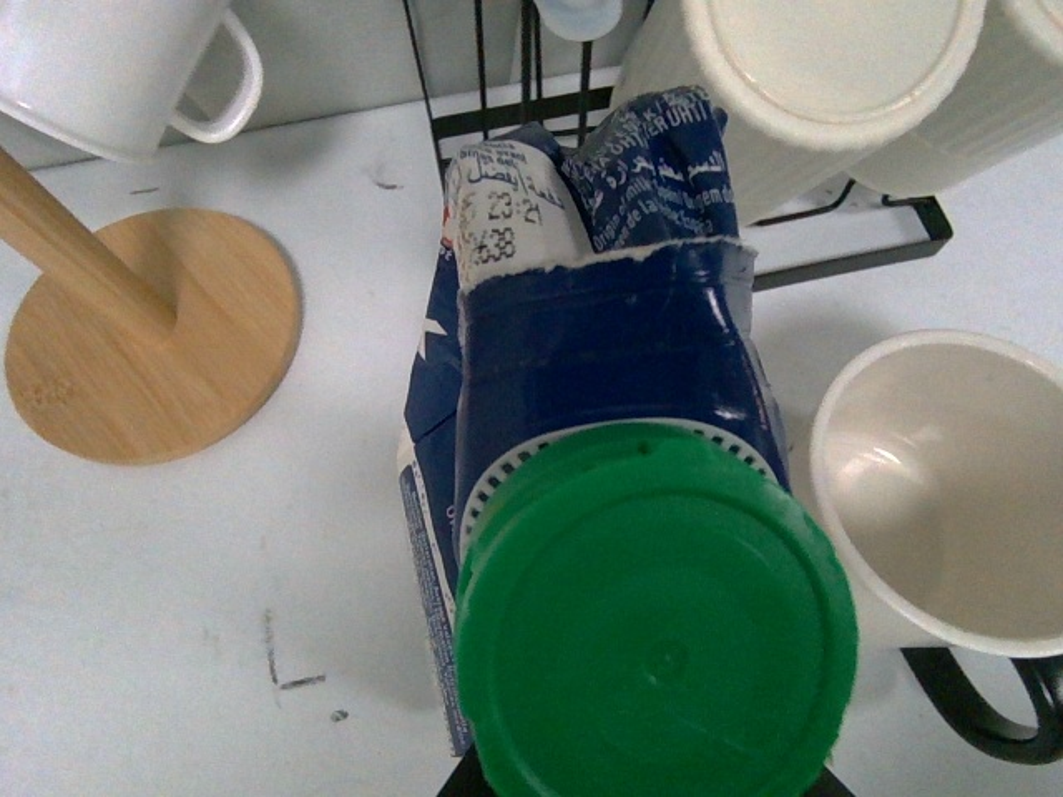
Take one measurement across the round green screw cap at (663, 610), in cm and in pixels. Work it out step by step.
Physical size ≈ 3.5 cm
Edge pixels: (457, 610), (852, 610)
Size in the image = 852 - 457 = 395 px
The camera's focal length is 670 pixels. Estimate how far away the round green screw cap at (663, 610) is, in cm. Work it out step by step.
Depth = focal length × physical size / size in the image = 670 × 3.5 / 395 = 5.9 cm
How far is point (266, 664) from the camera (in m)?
0.250
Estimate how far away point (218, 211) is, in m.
0.313
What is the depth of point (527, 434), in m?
0.067
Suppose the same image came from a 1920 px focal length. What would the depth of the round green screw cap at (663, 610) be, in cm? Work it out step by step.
Depth = focal length × physical size / size in the image = 1920 × 3.5 / 395 = 17.0 cm
